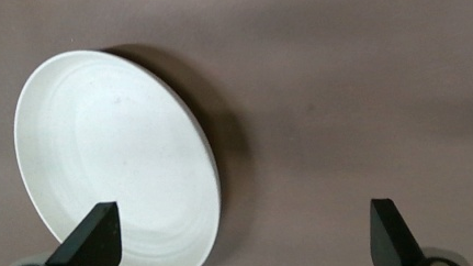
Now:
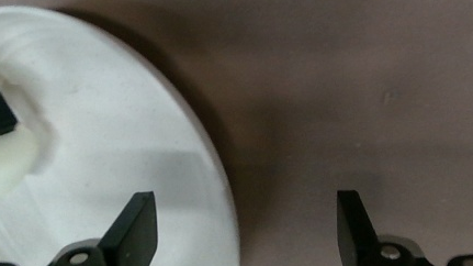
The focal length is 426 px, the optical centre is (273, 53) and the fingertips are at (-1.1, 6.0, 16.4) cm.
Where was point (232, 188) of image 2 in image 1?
[217, 163]
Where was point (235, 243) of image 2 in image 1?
[216, 195]
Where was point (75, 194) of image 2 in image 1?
[114, 169]
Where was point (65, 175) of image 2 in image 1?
[108, 156]
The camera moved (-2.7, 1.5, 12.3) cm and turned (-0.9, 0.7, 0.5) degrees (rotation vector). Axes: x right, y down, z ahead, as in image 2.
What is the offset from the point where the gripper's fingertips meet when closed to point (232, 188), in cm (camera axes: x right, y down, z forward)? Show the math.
In image 1: (217, 163)
Lens distortion: small
With the camera's turn undone = (217, 163) rotated by (0.9, -0.7, -0.5) degrees = (213, 157)
Shift in y = 157 − 188 = -31 px
Pixels from centre = 157 − 53 = 104 px
Depth = (focal length × move down − pixels from centre × move ahead) / shift = (426 × 1.5 − 104 × 12.3) / (-31) = (639 − 1279.2) / (-31) = -640.2 / (-31) = 20.7 cm
Right of the camera = (x − centre x) × depth / focal length = (232 − 273) × 20.7 / 426 = -2.0 cm
Down from the camera = (y − centre y) × depth / focal length = (188 − 53) × 20.7 / 426 = 6.6 cm
From the fingertips = (right, down, depth) − fingertips = (-2.0, 6.6, 20.7) − (-1.1, 6.0, 16.4) = (-0.9, 0.6, 4.3) cm
Between the fingers? no
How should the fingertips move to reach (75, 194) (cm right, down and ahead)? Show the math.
In image 1: (114, 169)
Lens distortion: small
With the camera's turn undone = (114, 169) rotated by (0.9, -0.7, -0.5) degrees = (110, 164)
Shift in x = 110 − 75 = 35 px
Pixels from centre = 110 − 273 = -163 px
Depth = (focal length × move right − pixels from centre × move ahead) / shift = (426 × (-2.7) − (-163) × 12.3) / 35 = (-1150.2 − (-2004.9)) / 35 = 854.7 / 35 = 24.4 cm
Right of the camera = (x − centre x) × depth / focal length = (75 − 273) × 24.4 / 426 = -11.3 cm
Down from the camera = (y − centre y) × depth / focal length = (194 − 53) × 24.4 / 426 = 8.1 cm
From the fingertips = (right, down, depth) − fingertips = (-11.3, 8.1, 24.4) − (-1.1, 6.0, 16.4) = (-10.2, 2.1, 8.0) cm
Between the fingers? no
